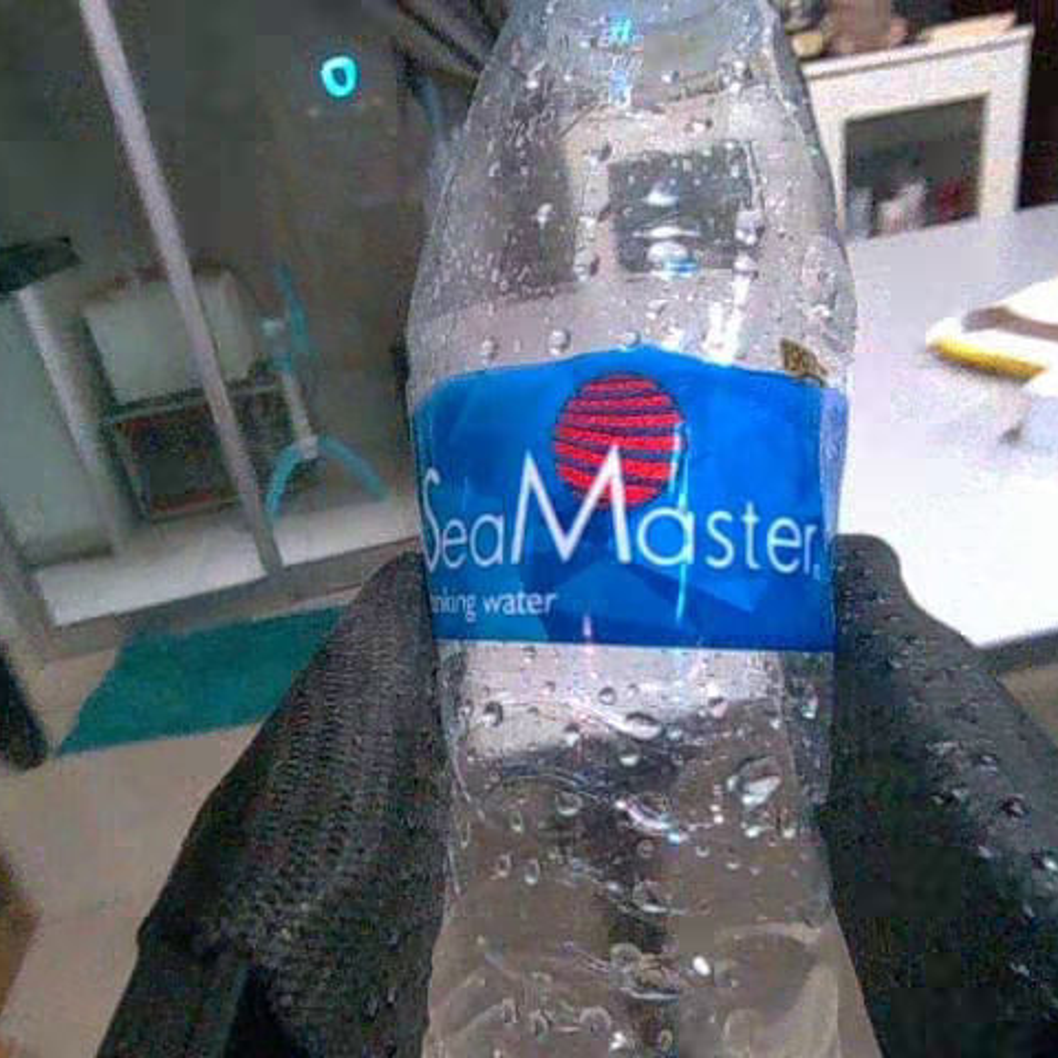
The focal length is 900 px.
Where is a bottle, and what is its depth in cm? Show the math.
Location: (633, 314)
Opposite edges: (422, 529), (834, 529)
Size in the image = 834 - 422 = 412 px
Physical size ~ 3.9 cm
Distance from the camera = focal length * physical size / size in the image = 900 * 3.9 / 412 = 8.5 cm
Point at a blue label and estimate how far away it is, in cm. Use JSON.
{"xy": [638, 497], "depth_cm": 7.6}
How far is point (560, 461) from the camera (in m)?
0.077
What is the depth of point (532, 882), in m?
0.084
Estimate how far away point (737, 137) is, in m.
0.085
